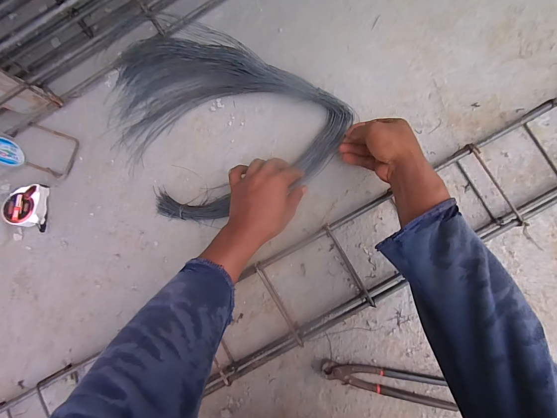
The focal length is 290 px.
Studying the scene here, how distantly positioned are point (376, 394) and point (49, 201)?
69.7 cm

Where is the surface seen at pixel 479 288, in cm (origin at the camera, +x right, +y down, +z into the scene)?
(19.4, 7.7, 27.9)

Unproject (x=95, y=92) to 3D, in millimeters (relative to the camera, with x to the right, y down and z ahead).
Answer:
(-374, -237, 591)

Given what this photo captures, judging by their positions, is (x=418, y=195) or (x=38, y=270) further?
(x=38, y=270)

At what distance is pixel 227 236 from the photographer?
0.388 meters

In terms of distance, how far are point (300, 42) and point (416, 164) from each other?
0.355m

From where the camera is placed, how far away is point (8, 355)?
54.9 cm

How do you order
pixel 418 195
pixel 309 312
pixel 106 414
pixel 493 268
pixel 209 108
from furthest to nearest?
pixel 209 108
pixel 309 312
pixel 418 195
pixel 493 268
pixel 106 414

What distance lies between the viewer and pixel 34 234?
0.560m

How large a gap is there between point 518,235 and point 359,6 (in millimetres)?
514

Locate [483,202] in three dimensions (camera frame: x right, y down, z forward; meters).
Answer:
(0.359, -0.012, 0.507)

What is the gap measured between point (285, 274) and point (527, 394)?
0.352m

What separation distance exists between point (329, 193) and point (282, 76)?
226mm

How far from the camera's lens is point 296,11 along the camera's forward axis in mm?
579

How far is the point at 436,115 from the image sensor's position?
53.4 centimetres

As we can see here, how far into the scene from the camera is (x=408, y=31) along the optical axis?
55.8 centimetres

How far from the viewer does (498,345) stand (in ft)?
0.793

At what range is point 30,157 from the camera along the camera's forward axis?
0.579 m

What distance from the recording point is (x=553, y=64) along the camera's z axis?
1.745 ft

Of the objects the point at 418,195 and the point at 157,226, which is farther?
the point at 157,226

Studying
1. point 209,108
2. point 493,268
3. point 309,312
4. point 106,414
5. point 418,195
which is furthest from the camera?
point 209,108

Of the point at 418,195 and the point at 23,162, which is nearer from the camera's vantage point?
the point at 418,195

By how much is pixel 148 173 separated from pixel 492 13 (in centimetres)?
72.5
